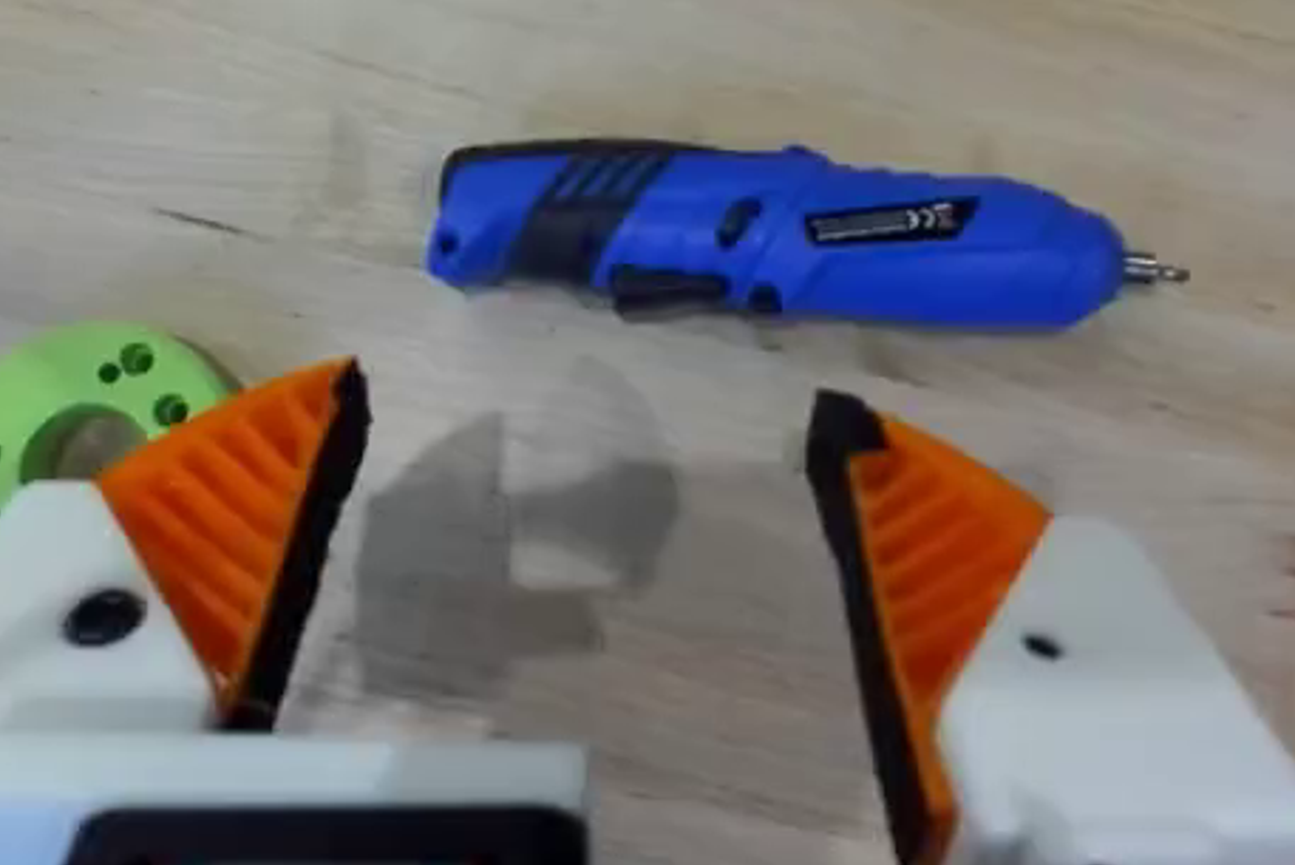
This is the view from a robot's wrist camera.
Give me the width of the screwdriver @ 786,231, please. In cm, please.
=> Approximately 5 cm.
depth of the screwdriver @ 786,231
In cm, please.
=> 29 cm or so.
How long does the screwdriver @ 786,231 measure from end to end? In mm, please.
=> close to 199 mm
